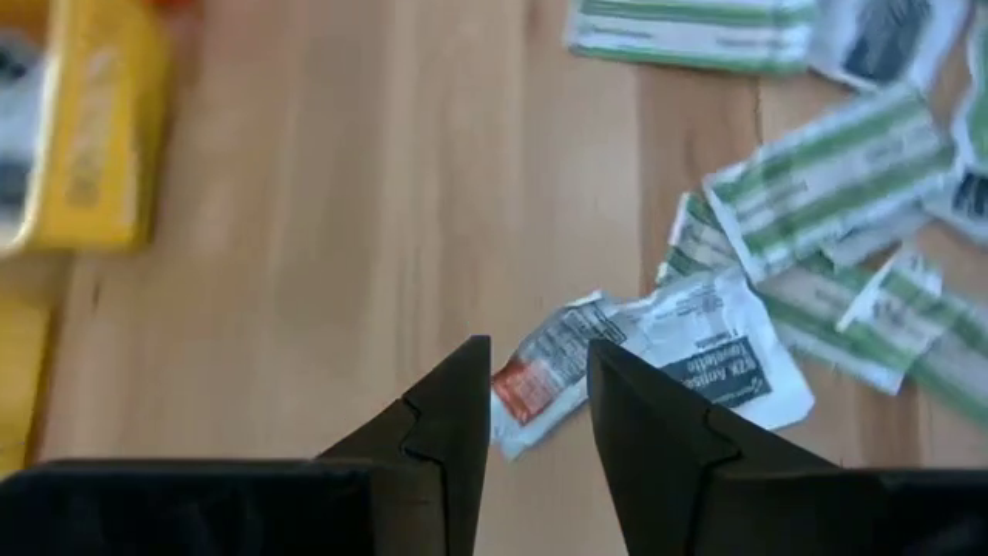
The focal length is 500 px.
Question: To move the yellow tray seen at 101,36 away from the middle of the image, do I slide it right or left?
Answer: Left.

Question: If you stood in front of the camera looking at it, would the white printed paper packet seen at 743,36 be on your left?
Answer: Yes.

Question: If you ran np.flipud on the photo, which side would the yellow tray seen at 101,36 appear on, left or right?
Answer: Left.

